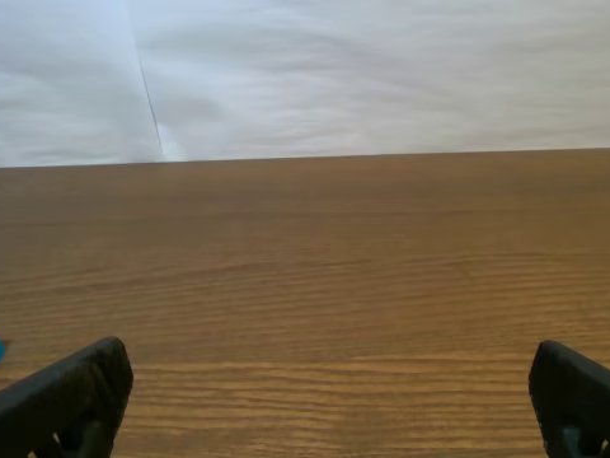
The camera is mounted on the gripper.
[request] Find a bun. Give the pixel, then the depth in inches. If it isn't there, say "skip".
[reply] skip
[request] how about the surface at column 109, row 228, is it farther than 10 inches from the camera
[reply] Yes
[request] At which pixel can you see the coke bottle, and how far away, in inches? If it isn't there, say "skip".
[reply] skip
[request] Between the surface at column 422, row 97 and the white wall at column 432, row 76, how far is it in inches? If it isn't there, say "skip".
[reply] 1.2 inches
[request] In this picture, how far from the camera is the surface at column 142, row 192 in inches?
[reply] 22.7 inches
